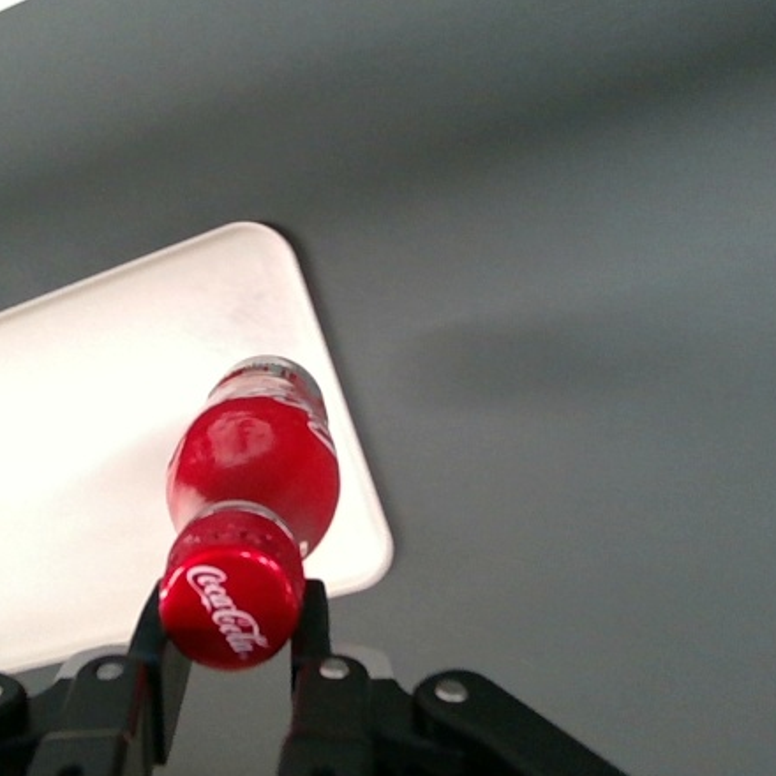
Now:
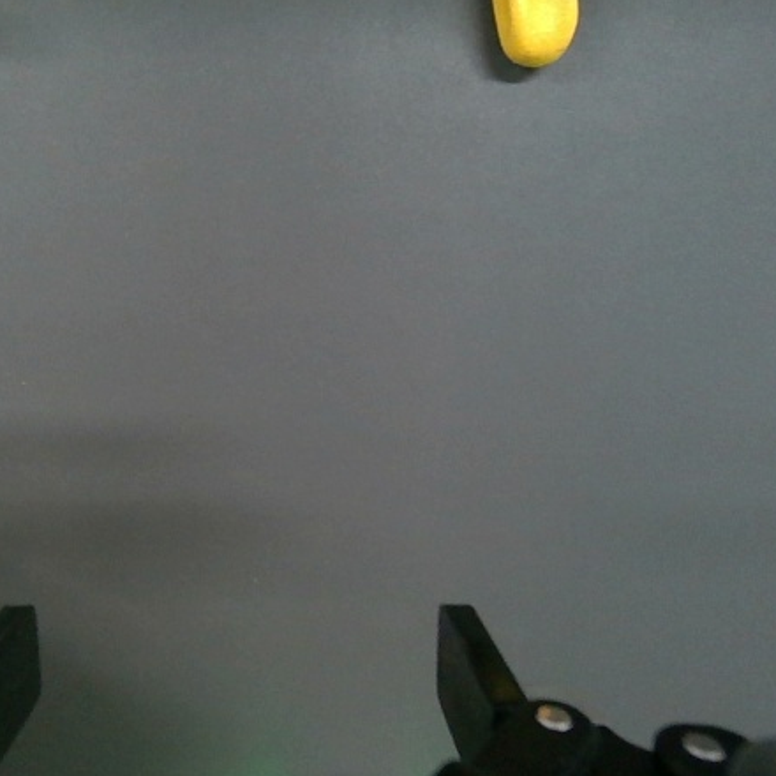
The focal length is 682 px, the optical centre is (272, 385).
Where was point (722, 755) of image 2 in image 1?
on the gripper
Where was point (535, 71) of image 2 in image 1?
out of view
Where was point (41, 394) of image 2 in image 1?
[558, 669]
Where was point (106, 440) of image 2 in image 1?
[644, 702]
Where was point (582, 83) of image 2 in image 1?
out of view
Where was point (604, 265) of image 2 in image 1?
out of view
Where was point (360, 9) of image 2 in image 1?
out of view
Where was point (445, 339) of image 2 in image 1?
out of view
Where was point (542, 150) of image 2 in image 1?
out of view
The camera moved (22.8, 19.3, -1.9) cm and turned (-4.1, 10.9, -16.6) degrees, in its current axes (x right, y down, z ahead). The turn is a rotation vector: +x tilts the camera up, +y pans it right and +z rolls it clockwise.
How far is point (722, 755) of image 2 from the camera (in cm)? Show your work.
Match in image 1: it moves with the camera, so can't triangulate
Depth ≈ 8.5 cm
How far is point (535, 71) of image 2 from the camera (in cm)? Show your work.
Match in image 1: out of view, so can't triangulate
Depth ≈ 46.5 cm
